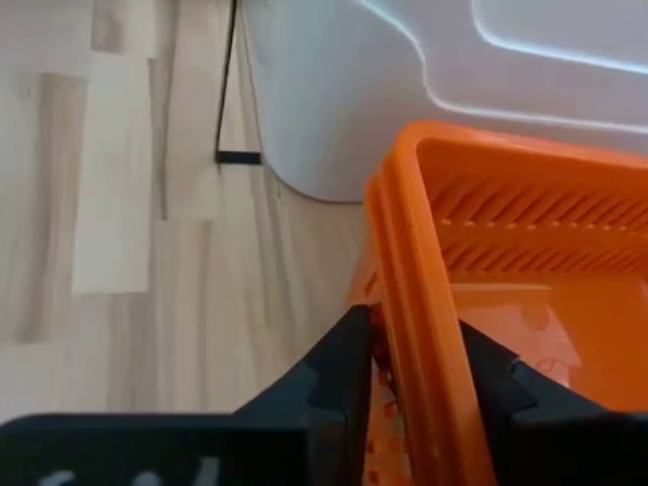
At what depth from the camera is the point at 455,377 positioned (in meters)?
0.071

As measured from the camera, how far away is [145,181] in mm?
317

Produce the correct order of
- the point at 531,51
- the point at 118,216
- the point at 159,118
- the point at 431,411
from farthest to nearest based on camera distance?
1. the point at 159,118
2. the point at 118,216
3. the point at 531,51
4. the point at 431,411

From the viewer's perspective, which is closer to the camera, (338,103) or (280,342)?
(338,103)

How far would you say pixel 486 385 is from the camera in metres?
0.067

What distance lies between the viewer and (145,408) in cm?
25.1

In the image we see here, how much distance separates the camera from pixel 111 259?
0.285m

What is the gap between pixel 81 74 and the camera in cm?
34.4

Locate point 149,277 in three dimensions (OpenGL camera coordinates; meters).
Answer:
(-0.109, -0.022, -0.286)

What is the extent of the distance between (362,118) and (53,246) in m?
0.238

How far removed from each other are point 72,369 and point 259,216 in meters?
0.149

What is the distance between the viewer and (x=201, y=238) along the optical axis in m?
0.309

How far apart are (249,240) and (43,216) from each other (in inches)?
4.95

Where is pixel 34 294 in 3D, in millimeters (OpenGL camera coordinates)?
(-165, -30, -264)

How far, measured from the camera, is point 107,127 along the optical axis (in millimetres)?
329

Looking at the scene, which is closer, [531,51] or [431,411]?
[431,411]

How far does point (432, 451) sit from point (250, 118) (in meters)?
0.340

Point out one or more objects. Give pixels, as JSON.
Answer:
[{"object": "top orange basket", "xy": [564, 290]}]
